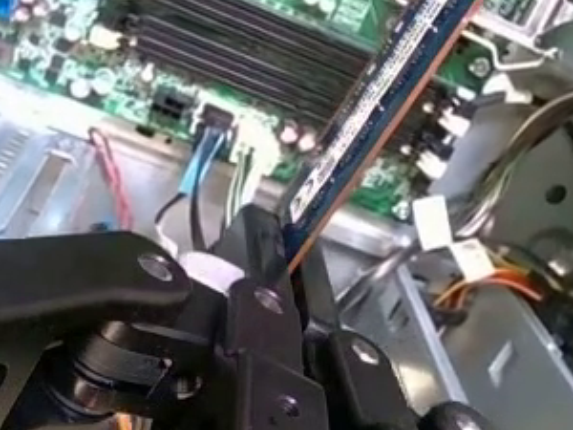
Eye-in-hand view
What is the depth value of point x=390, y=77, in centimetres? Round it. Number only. 14
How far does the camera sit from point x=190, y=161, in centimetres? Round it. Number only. 36
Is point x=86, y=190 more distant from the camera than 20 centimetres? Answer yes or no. yes
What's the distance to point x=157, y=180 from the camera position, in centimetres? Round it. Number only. 36
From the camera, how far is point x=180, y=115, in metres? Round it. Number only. 0.33
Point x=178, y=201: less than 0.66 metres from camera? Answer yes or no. yes
